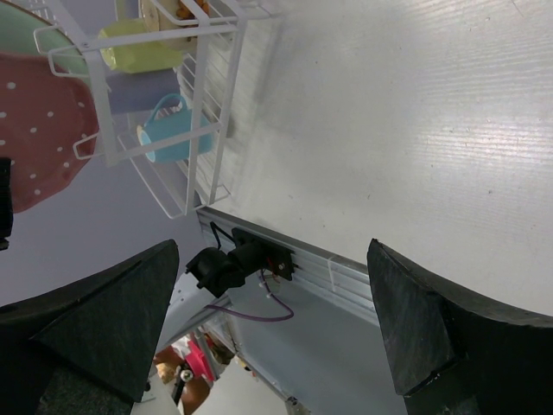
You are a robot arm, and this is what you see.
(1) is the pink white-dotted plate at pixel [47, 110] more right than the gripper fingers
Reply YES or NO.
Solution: NO
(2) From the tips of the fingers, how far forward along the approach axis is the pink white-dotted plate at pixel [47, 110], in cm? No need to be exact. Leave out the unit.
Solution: 24
